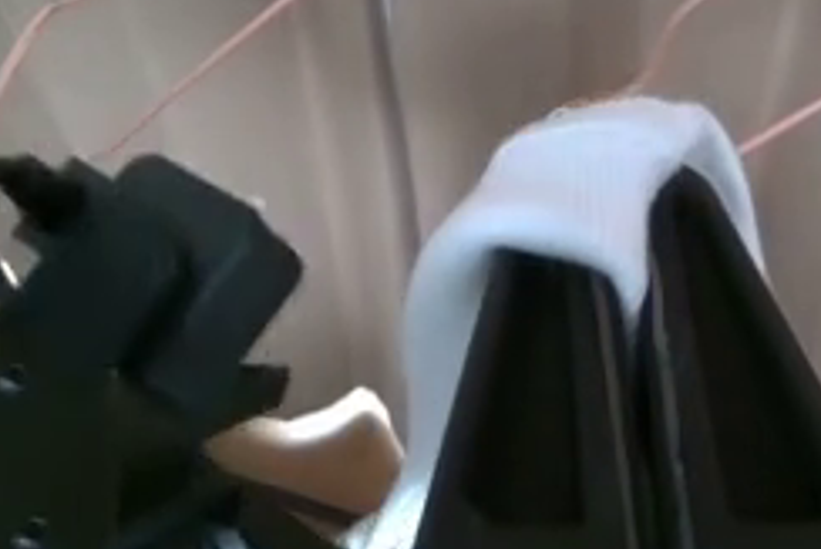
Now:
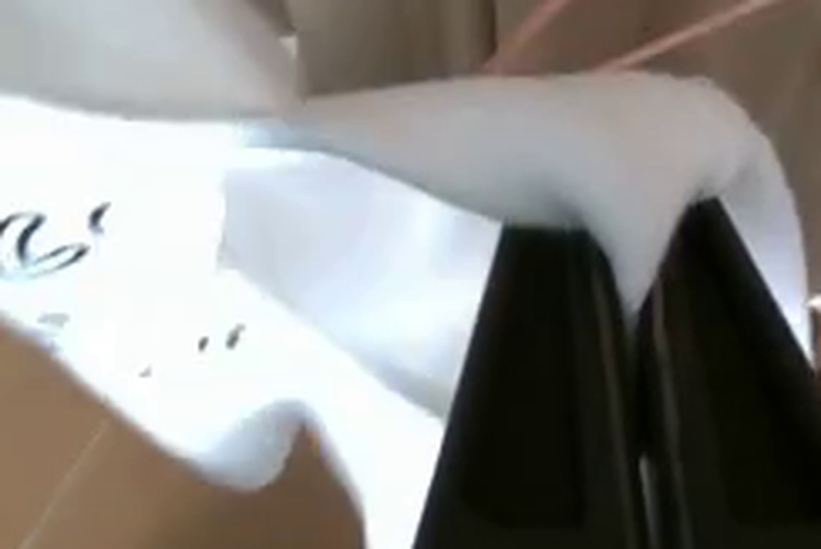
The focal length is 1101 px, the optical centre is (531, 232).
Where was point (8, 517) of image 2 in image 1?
out of view
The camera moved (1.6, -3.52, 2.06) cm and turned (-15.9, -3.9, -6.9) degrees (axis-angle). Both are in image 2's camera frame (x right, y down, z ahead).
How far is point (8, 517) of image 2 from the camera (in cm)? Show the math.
In image 1: out of view, so can't triangulate
Depth ≈ 127.1 cm
